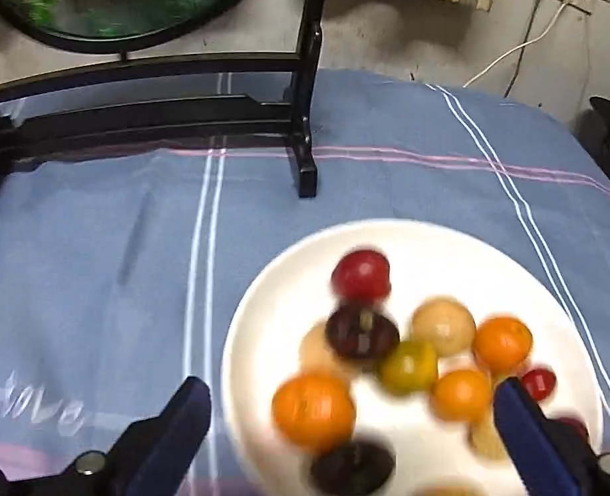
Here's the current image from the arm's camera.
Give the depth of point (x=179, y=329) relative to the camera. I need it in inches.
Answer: 10.5 inches
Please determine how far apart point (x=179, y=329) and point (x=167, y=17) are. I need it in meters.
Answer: 0.257 meters
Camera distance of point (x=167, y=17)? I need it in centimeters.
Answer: 29.9 centimeters
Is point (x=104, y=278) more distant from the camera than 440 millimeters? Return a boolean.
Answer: false
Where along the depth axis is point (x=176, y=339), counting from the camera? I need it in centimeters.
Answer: 26.0 centimeters
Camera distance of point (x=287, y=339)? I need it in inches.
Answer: 10.2 inches
